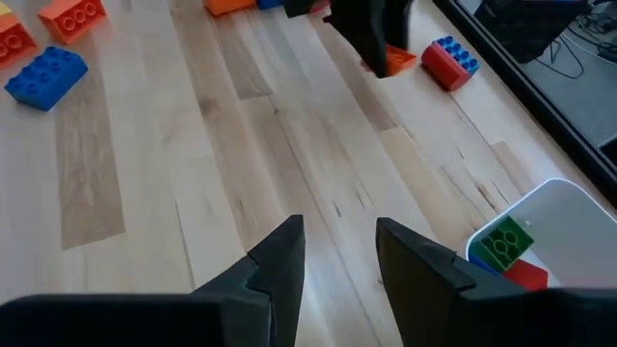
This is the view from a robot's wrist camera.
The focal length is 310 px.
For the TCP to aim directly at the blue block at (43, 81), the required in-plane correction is 26.9 centimetres to the left and 3.6 centimetres up.
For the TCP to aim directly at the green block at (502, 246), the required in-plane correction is 15.9 centimetres to the right and 10.2 centimetres down.
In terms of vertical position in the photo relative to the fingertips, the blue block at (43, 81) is further up.
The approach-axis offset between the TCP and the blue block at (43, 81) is 21.3 centimetres.
